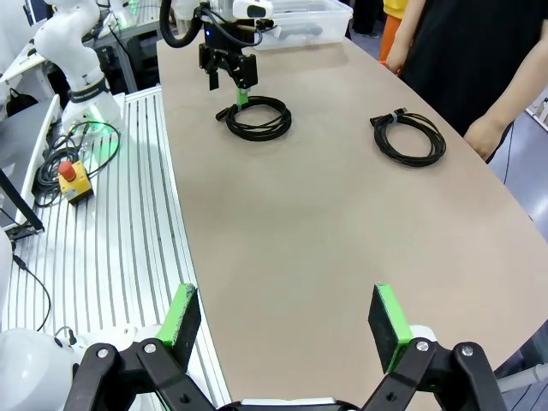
Question: Which one is farther, camera-wise: the spot at (287,203) or the spot at (333,282)?
A. the spot at (287,203)
B. the spot at (333,282)
Answer: A.

Question: Quick check: how far is the spot at (287,203) from the spot at (333,282)?
A. 14.6 centimetres
B. 6.8 centimetres
Answer: A.

Question: What's the camera's distance to the spot at (50,360)?
A. 54.4 centimetres
B. 119.2 centimetres
C. 24.8 centimetres
Answer: C.

Question: what's the real distance the spot at (141,28) to the spot at (265,20)
A. 29.7 centimetres
B. 90.9 centimetres
C. 52.0 centimetres
D. 158.8 centimetres
Answer: D.

Question: How far would I have to move to get from the spot at (462,282) to the spot at (50,360) in a straight line?
A. 25.3 centimetres
B. 54.9 centimetres
Answer: B.

Question: Estimate depth: the spot at (462,282).
A. 27.6 centimetres
B. 19.6 centimetres
C. 54.9 centimetres
D. 38.9 centimetres
Answer: D.

Question: Can you tell if the spot at (141,28) is more than 300 centimetres away from the camera?
A. No
B. Yes
Answer: A.

Question: I want to know how far the spot at (201,70) is from the camera.
A. 162.0 centimetres
B. 354.5 centimetres
C. 74.0 centimetres
D. 775.8 centimetres
Answer: C.

